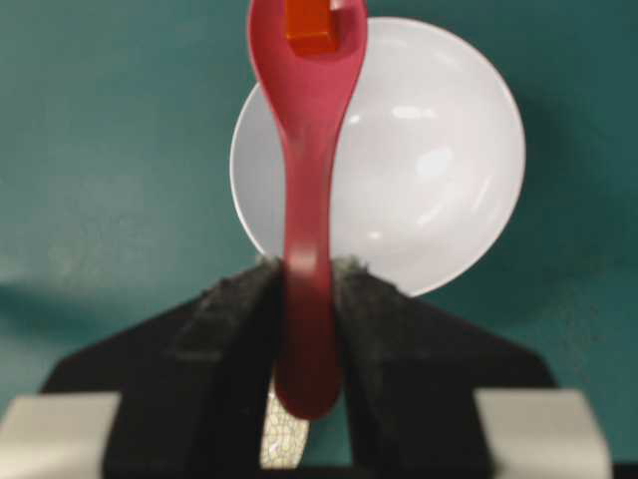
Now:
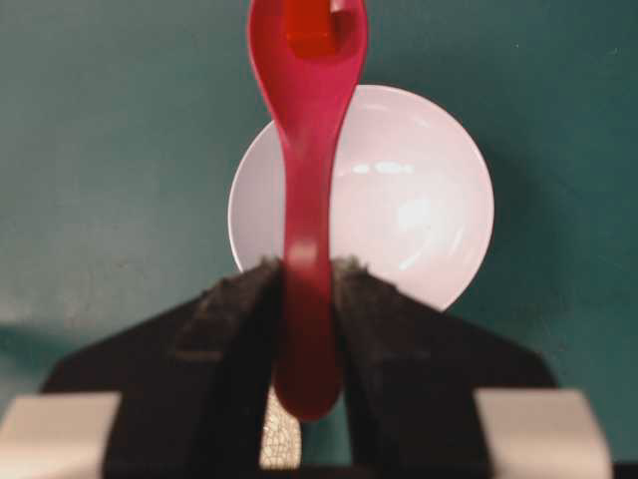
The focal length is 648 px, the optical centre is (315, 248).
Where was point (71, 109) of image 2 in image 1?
[61, 51]
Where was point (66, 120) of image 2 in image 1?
[56, 64]
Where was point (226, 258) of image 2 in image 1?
[230, 213]
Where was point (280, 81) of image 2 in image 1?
moved
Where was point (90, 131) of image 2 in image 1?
[82, 75]
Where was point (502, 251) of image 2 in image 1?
[531, 205]
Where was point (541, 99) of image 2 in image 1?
[577, 35]
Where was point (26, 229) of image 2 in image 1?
[16, 182]
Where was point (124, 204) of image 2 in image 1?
[119, 154]
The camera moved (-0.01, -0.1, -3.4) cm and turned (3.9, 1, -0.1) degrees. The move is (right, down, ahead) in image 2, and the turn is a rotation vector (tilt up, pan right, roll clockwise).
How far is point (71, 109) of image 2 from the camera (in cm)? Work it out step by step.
Same point in image 1: (61, 51)
Lens distortion: small
Without the rotation = (61, 51) rotated by (-3.9, -1, 0.1) degrees = (53, 97)
Parallax in x = 53 - 71 = -18 px
Pixels from centre = 53 - 315 = -262 px
Depth = (focal length * move right - pixels from centre * move ahead) / parallax = (648 * (-0.01) - (-262) * (-3.4)) / (-18) = (-6.48 - 890.8) / (-18) = -897.28 / (-18) = 49.8 cm
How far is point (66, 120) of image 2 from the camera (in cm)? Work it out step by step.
Same point in image 1: (56, 64)
Lens distortion: small
Without the rotation = (56, 64) rotated by (-3.9, -1, 0.1) degrees = (48, 109)
Parallax in x = 48 - 66 = -18 px
Pixels from centre = 48 - 315 = -267 px
Depth = (focal length * move right - pixels from centre * move ahead) / parallax = (648 * (-0.01) - (-267) * (-3.4)) / (-18) = (-6.48 - 907.8) / (-18) = -914.28 / (-18) = 50.8 cm
